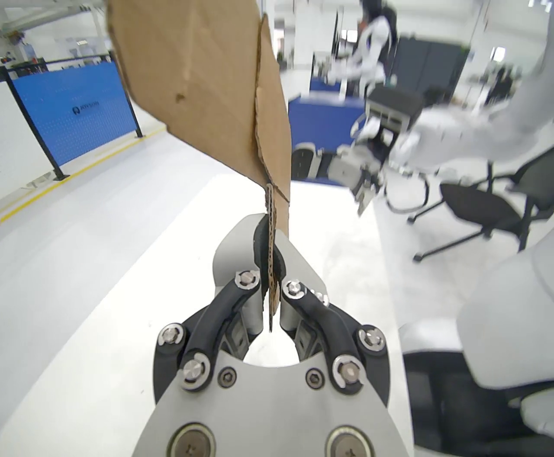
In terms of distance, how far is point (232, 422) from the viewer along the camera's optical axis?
0.161 ft

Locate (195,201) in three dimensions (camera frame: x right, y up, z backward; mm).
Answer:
(-250, 111, -698)

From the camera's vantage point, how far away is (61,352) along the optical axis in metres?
0.34

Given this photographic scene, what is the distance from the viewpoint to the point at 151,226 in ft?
5.70

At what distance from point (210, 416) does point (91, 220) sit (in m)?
2.32

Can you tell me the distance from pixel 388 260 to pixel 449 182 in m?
0.68

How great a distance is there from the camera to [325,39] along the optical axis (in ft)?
16.38

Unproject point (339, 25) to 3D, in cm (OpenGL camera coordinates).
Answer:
(146.8, 441.1, -408.7)

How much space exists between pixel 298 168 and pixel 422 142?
243 mm

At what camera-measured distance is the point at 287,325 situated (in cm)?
9.0

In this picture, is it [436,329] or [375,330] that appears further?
[436,329]

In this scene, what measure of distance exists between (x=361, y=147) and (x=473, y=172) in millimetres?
3167

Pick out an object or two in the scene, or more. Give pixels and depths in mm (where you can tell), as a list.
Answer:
- carton blank [204, 86]
- black office chair [476, 207]: 1135 mm

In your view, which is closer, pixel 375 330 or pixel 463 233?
pixel 375 330

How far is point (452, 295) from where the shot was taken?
1.18 meters

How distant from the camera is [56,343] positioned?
1.01 m

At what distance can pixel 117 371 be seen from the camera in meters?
0.33

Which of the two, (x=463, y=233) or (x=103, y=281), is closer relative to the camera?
(x=103, y=281)
